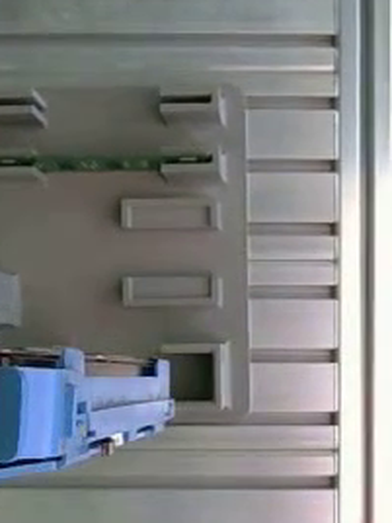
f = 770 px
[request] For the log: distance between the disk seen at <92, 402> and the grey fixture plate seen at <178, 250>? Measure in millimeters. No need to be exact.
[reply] Roughly 304 mm
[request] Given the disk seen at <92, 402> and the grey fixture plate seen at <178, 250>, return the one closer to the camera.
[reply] The disk
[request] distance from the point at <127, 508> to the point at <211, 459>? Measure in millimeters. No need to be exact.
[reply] Roughly 61 mm
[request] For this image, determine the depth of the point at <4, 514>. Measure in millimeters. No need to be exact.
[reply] Roughly 486 mm
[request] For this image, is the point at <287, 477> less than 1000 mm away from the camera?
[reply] Yes
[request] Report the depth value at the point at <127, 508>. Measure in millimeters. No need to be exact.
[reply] Roughly 478 mm
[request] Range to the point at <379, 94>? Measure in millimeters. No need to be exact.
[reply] Roughly 490 mm
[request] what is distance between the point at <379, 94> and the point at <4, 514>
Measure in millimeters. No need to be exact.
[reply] Roughly 353 mm
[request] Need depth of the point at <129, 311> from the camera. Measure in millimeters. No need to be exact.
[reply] Roughly 483 mm
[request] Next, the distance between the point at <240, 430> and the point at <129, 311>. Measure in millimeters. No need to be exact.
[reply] Roughly 101 mm
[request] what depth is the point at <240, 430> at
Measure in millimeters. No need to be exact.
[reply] Roughly 476 mm
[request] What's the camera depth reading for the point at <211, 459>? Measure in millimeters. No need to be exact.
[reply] Roughly 476 mm
